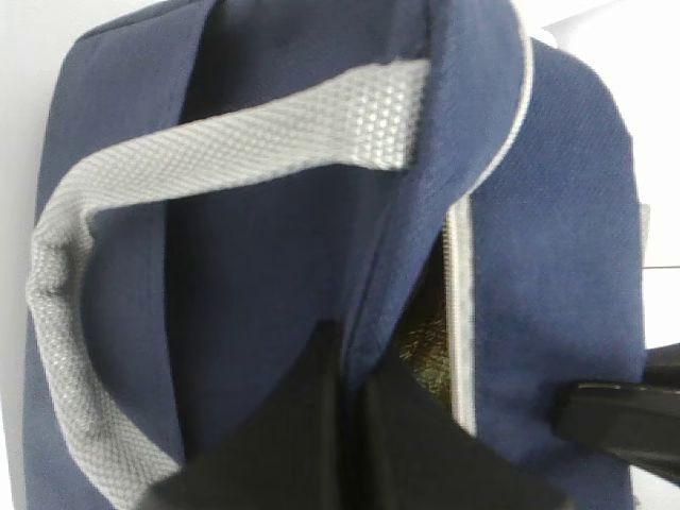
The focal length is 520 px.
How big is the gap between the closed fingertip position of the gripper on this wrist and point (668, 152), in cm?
64.8

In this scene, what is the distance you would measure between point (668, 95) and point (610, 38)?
102 mm

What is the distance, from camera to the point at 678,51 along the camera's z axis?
60.9 cm

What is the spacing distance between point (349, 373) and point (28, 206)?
181 mm

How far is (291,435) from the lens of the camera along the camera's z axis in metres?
0.07

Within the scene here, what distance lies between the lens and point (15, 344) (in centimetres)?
20.9

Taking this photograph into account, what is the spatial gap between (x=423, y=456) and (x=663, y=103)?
27.41 inches

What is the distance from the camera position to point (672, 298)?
2.047 ft

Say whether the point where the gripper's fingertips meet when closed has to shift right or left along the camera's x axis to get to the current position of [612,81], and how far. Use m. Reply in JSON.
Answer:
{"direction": "right", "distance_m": 0.339}

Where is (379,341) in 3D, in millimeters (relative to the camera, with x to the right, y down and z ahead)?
(7, 19, 97)

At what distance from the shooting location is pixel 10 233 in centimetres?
21.1

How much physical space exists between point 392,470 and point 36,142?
0.22 metres

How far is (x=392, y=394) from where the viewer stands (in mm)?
85

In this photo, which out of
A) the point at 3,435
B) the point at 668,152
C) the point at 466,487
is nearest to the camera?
the point at 466,487

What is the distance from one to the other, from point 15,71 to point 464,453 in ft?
0.77

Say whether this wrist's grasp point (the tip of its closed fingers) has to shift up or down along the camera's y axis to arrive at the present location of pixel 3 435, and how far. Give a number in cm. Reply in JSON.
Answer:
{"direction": "down", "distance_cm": 4.5}

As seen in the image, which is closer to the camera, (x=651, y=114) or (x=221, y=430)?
(x=221, y=430)

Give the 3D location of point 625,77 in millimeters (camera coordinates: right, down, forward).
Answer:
(353, -198, 653)

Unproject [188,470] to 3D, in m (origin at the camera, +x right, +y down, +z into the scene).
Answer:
(-0.018, 0.027, 0.062)

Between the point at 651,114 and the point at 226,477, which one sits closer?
the point at 226,477

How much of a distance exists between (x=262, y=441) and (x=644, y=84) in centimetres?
71.5

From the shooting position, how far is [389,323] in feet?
0.32

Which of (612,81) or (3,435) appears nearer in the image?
(3,435)

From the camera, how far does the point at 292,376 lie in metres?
0.09

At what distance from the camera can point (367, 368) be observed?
9.4 cm

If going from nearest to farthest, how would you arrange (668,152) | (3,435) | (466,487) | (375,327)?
(466,487) → (375,327) → (3,435) → (668,152)

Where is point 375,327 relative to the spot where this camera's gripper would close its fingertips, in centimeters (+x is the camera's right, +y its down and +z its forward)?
(0.4, -1.5, -2.3)
